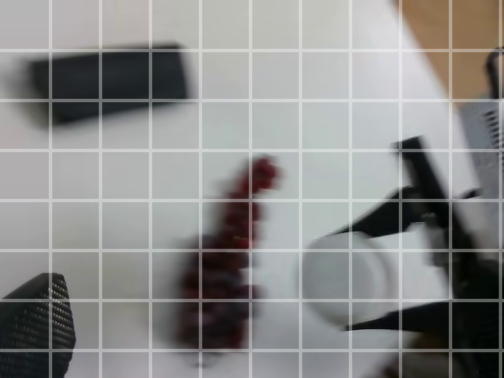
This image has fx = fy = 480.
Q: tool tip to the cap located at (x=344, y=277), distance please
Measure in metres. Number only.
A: 0.120
